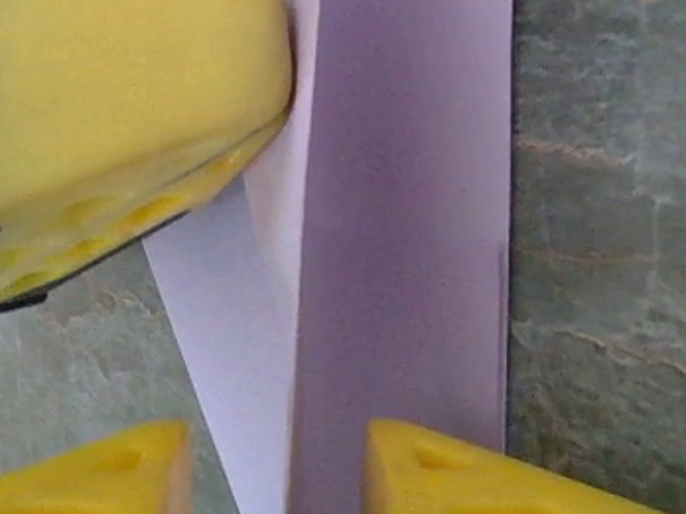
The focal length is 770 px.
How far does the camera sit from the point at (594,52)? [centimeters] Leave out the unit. 9.1
